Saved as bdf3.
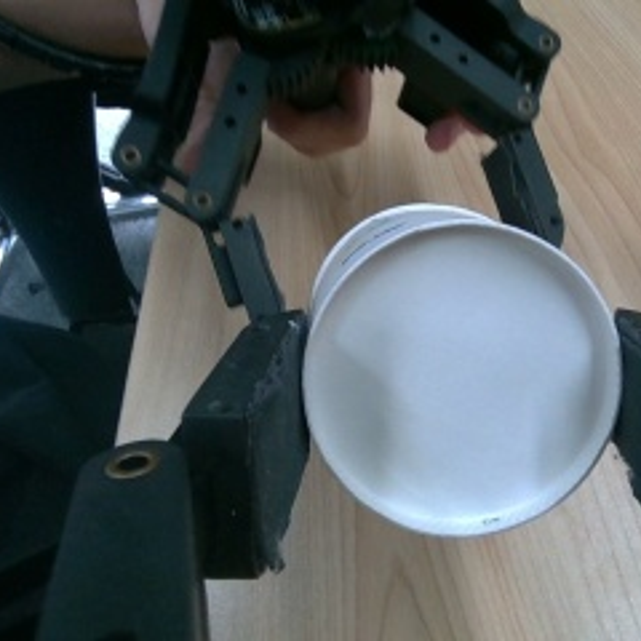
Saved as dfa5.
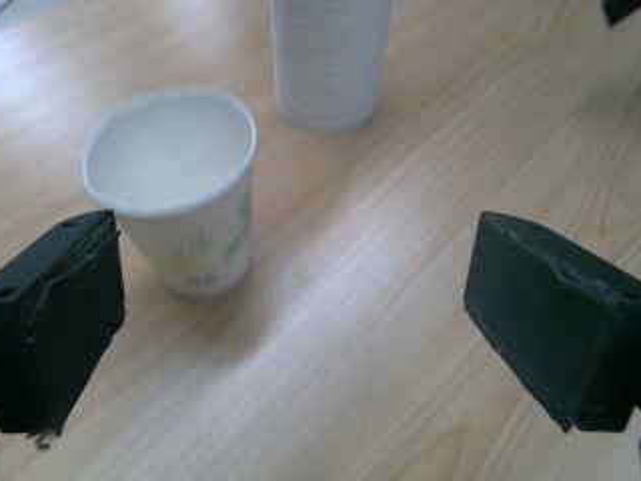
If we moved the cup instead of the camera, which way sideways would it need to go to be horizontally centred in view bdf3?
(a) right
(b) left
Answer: (b)
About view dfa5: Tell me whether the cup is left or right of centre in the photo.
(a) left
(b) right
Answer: (a)
